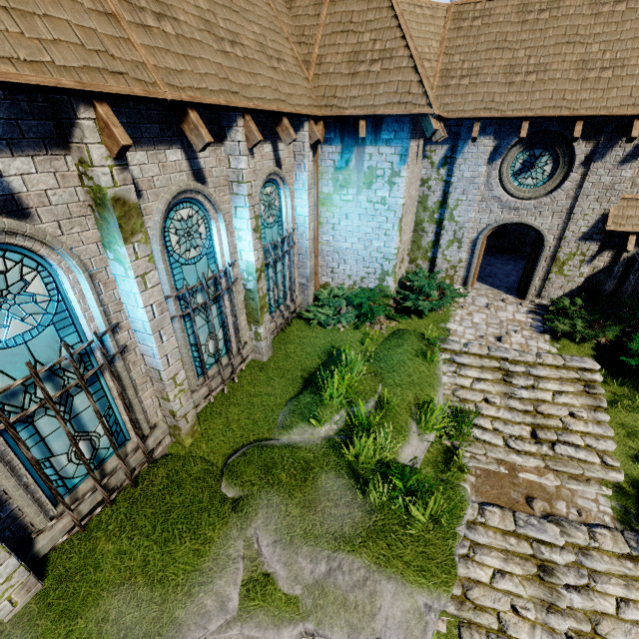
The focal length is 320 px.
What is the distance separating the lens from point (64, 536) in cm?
468

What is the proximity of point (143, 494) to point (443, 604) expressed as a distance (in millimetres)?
4920

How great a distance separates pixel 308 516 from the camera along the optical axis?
511 cm

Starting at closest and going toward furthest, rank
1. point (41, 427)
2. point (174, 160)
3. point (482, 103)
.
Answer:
point (41, 427) → point (174, 160) → point (482, 103)

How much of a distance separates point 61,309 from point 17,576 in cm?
332

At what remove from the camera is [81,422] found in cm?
482

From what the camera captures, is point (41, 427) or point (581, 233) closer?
point (41, 427)

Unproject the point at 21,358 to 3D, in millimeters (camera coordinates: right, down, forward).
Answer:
(-3686, 488, 3951)

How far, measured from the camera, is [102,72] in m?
3.74

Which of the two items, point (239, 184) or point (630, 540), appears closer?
point (239, 184)

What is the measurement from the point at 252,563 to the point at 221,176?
6854 mm

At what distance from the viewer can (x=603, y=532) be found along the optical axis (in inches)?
283

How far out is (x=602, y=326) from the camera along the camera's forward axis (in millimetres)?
10117

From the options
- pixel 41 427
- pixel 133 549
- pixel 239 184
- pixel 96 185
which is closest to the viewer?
pixel 96 185

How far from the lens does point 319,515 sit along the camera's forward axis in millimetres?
5148

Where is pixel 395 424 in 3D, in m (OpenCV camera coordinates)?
(1.68, 2.31, 7.02)

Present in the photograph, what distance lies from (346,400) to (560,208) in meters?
9.61

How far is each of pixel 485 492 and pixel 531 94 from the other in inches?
441

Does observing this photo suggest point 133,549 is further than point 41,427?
Yes

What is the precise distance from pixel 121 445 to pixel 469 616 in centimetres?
778

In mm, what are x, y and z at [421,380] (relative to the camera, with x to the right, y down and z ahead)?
(2685, 1611, 8383)

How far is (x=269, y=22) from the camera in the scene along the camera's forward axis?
8000 mm

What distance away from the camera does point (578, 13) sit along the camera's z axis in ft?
30.0
